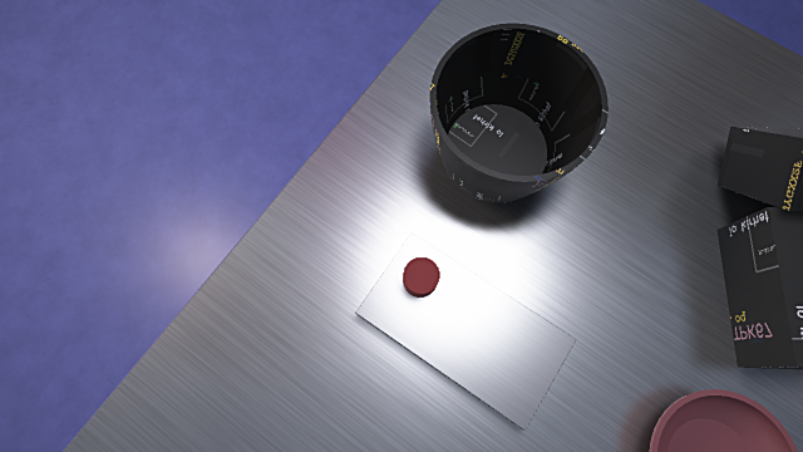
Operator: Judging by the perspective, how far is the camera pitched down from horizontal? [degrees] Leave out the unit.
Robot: 74
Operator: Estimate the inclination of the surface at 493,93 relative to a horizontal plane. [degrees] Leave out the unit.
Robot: 77
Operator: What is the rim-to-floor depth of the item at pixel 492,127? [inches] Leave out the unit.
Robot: 3
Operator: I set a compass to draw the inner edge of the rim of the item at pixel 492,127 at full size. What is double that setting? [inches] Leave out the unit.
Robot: 4
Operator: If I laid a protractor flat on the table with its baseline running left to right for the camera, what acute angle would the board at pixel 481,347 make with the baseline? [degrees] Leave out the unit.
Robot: 34
